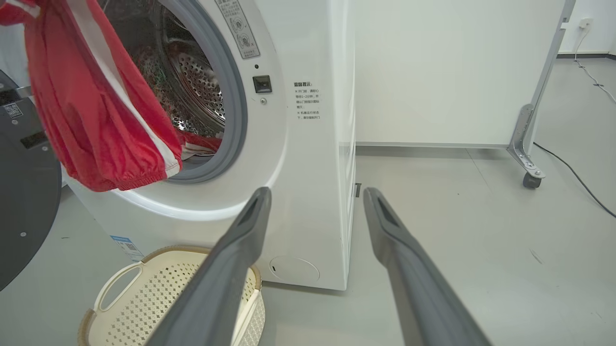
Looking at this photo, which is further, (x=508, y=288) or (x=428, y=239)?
(x=428, y=239)

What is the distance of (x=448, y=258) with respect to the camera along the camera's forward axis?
1.879ft

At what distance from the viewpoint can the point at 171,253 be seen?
510 mm

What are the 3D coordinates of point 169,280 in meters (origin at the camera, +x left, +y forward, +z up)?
(0.316, 0.534, -0.210)

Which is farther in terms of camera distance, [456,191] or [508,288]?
[456,191]

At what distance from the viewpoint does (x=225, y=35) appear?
0.275 m

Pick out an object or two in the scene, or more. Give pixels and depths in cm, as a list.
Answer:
- drum (197, 81): 69.5 cm

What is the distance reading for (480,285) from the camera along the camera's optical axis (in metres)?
0.507

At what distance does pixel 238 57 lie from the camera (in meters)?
0.287

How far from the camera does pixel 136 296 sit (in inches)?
18.62

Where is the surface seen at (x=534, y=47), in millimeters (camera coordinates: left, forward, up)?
(-657, 636, 408)

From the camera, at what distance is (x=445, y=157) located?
0.938 metres

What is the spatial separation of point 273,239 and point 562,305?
23.82 inches

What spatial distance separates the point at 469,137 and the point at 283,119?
2.664ft

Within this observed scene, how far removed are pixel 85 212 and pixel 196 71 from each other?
0.745 meters

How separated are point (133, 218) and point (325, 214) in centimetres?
41.7

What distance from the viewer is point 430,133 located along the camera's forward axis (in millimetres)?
855

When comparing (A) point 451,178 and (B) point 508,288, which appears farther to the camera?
(A) point 451,178
